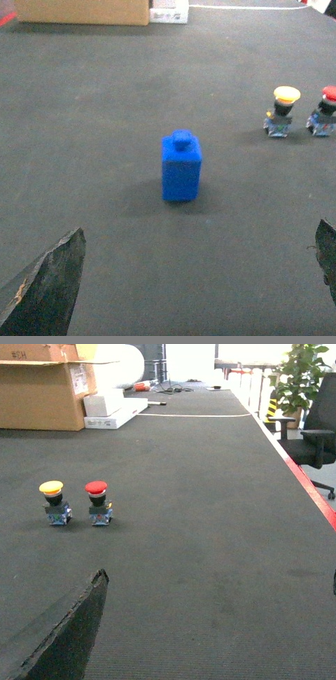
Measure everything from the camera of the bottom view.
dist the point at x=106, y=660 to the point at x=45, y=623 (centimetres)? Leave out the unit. 27
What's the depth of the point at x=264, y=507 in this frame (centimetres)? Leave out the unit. 60
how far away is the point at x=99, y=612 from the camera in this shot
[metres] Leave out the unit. 0.09
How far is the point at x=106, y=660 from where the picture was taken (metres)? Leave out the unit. 0.31
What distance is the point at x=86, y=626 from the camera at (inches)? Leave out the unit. 3
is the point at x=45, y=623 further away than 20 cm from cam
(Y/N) N.
